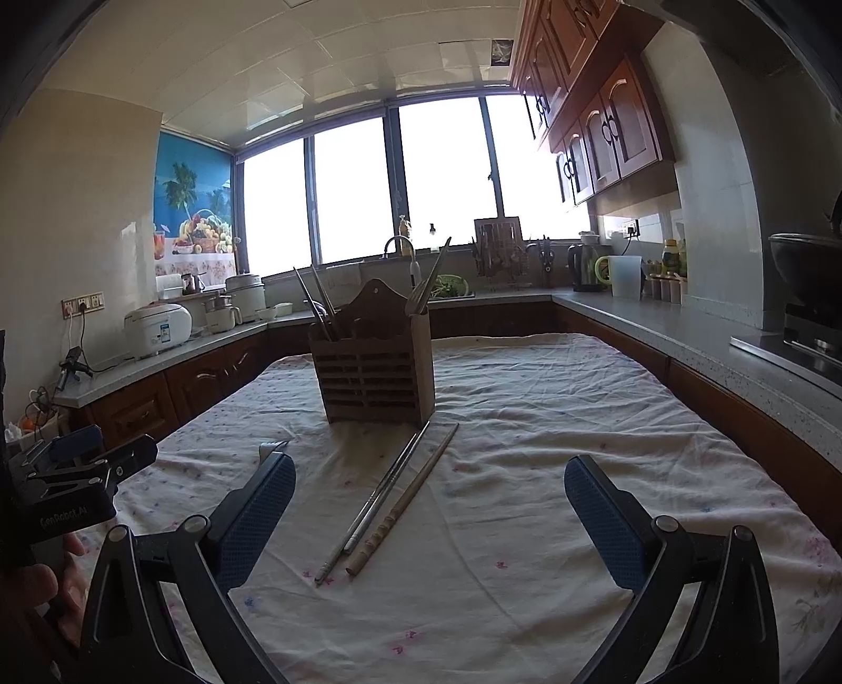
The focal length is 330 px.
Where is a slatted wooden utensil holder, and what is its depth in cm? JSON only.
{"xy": [375, 373], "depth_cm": 39.2}
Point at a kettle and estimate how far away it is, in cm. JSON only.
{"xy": [583, 257], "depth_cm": 132.1}
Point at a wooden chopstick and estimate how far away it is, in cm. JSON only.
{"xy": [358, 561], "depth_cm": 19.1}
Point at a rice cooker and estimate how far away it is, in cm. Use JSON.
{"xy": [153, 329], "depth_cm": 101.3}
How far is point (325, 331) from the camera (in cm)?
41.9
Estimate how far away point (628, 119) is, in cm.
72.2
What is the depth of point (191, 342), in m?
1.234
